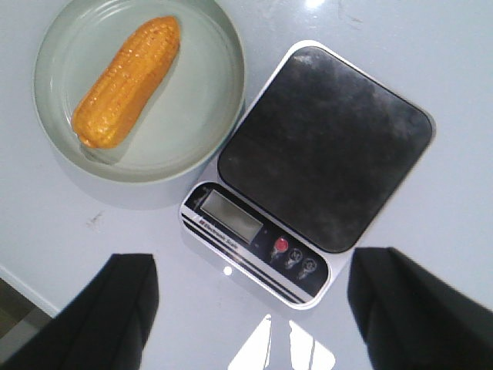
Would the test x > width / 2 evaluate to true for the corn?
No.
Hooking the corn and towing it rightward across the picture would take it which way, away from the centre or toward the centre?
Toward the centre.
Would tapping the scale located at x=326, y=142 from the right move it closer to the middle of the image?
Yes.
